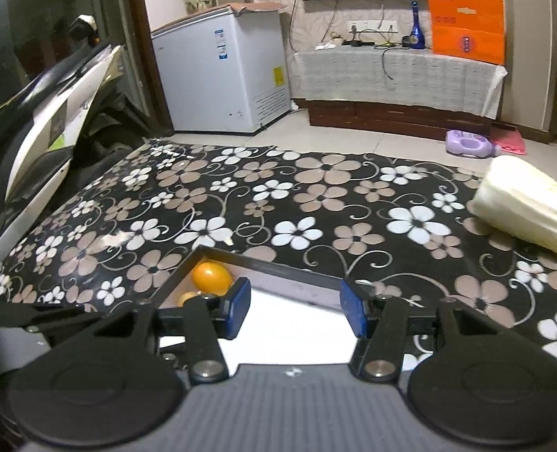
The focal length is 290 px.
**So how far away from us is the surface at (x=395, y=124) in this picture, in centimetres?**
155.7

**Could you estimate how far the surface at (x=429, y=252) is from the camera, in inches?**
11.1

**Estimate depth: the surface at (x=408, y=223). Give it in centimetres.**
32.3

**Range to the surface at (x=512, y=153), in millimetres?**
1262

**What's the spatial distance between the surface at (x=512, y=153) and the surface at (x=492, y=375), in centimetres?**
184.2

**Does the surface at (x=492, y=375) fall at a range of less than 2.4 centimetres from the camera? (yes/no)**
No

